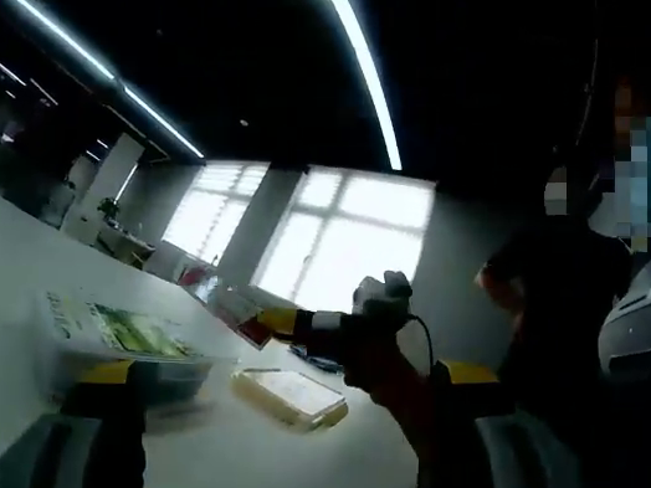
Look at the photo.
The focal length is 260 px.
Q: How far from the camera would you say point x=386, y=258 is? I need it in m. Format: JSON
A: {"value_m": 2.68}
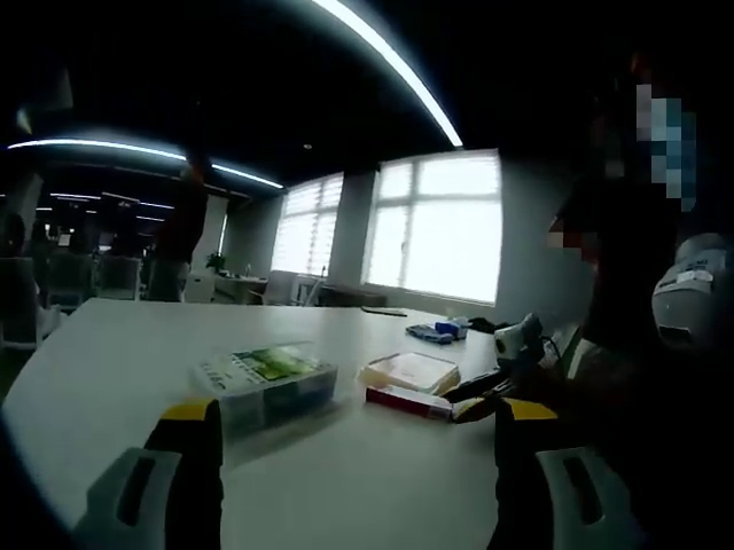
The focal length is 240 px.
Q: How far from the camera would you say point x=354, y=340 is? I need it in m. Format: JSON
A: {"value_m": 0.78}
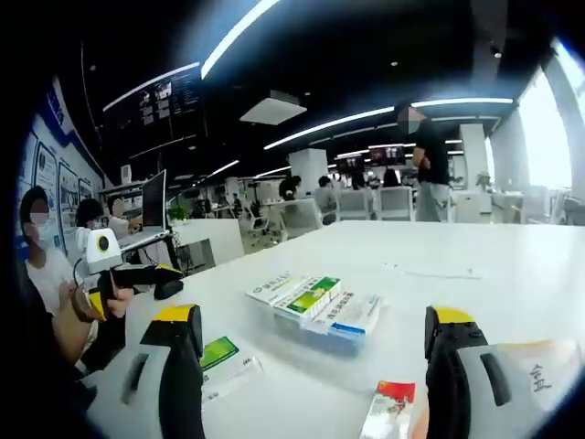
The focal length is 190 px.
Q: How far from the camera would you say point x=303, y=347 is? I need it in m. Format: JSON
A: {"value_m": 0.24}
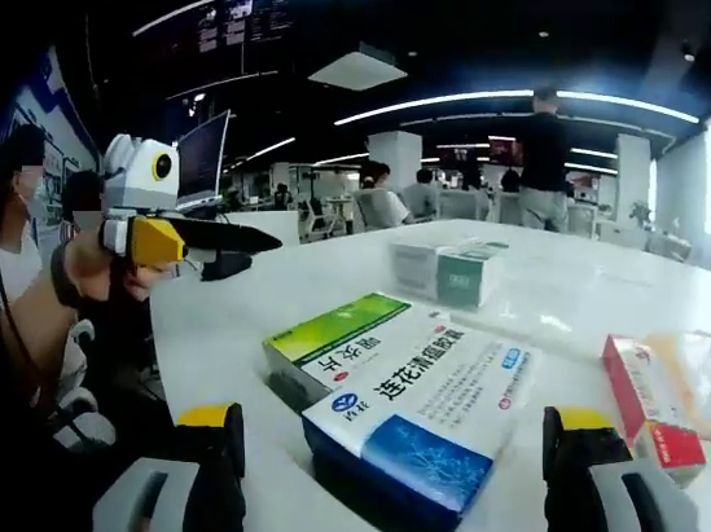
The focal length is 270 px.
Q: How far from the camera would you say point x=175, y=383 is? I need it in m. Format: JSON
A: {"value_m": 0.17}
